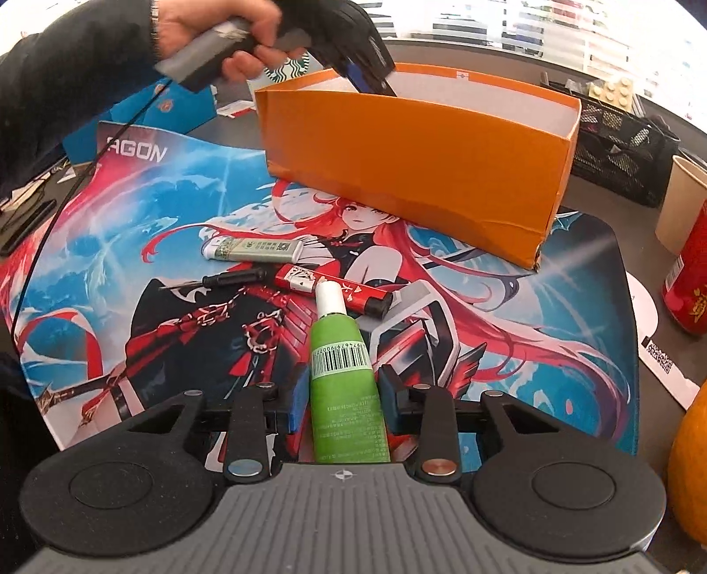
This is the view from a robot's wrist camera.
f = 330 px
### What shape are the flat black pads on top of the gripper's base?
Round, like discs

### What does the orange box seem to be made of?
Cardboard

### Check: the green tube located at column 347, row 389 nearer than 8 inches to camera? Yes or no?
Yes.

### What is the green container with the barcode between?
The two gripper jaws

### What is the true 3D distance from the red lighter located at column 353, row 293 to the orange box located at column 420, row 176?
3.9 inches or so.

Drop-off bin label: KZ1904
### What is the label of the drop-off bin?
KZ1904

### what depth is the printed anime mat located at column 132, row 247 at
Approximately 11.3 inches.

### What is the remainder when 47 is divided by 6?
The remainder is 5.

